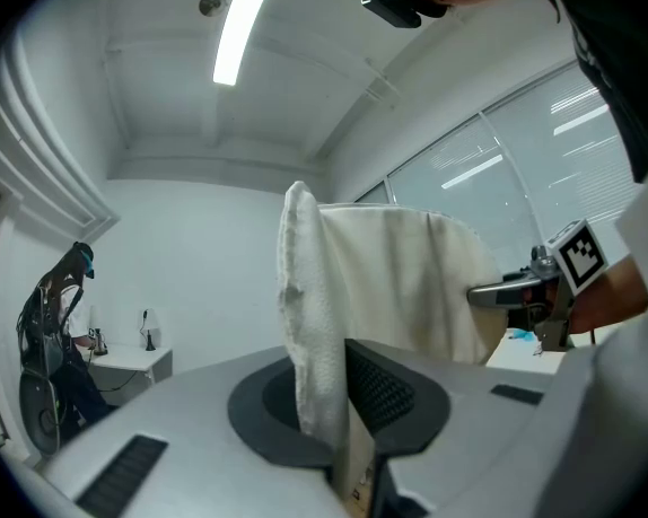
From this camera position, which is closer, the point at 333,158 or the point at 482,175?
the point at 482,175

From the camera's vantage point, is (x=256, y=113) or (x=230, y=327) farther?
(x=256, y=113)

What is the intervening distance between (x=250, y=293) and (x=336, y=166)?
2404 mm

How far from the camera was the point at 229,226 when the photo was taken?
1862 mm

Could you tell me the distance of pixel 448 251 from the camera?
189 millimetres

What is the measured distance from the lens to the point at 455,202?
3.932 ft

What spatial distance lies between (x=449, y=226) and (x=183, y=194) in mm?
2458

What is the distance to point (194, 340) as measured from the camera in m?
1.428

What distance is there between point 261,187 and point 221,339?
2058 mm

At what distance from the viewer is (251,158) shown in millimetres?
2294

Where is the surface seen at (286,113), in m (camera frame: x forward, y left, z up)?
(2.021, 0.582, 2.137)

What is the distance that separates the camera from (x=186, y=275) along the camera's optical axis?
60.26 inches

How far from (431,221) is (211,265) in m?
2.017

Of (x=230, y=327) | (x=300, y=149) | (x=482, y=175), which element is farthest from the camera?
(x=300, y=149)

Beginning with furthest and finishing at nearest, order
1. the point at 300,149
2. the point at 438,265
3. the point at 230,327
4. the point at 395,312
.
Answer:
the point at 300,149
the point at 230,327
the point at 438,265
the point at 395,312

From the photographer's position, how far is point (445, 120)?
1147 millimetres

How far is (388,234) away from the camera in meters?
0.171

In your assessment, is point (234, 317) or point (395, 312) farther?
point (234, 317)

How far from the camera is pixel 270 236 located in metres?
2.077

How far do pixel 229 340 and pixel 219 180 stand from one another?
2056mm

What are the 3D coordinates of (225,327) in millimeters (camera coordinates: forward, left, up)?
(1607, 1046, -727)

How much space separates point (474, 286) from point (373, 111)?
9.401 ft

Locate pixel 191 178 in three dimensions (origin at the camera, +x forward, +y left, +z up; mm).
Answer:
(1845, 1789, 1060)
